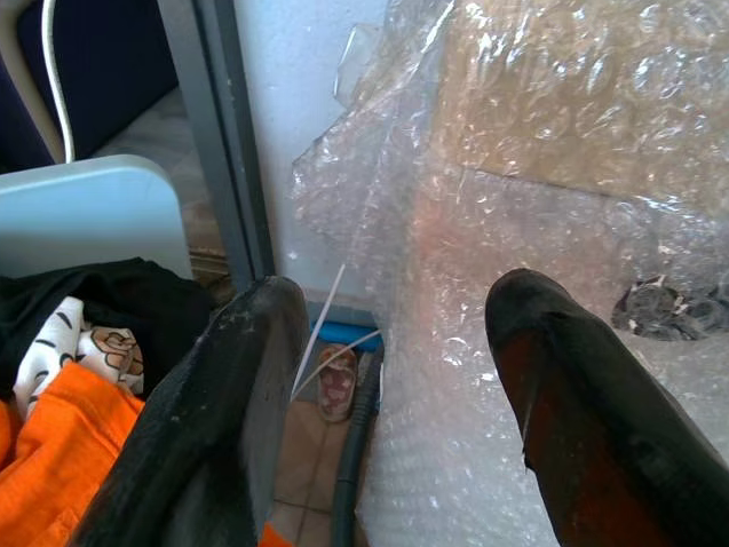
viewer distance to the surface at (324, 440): 881mm
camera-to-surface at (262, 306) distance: 79mm
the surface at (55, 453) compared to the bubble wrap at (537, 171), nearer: The bubble wrap at (537, 171)
